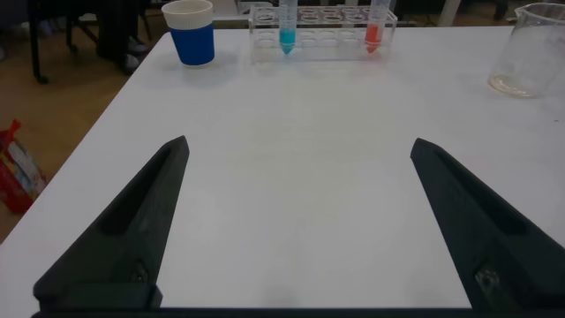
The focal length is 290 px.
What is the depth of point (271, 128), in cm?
36.1
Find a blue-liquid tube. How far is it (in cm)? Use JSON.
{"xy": [287, 39], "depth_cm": 47.3}
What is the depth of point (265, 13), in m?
0.49
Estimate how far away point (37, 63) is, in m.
1.83
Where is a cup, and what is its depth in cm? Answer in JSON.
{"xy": [187, 38], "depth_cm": 43.7}
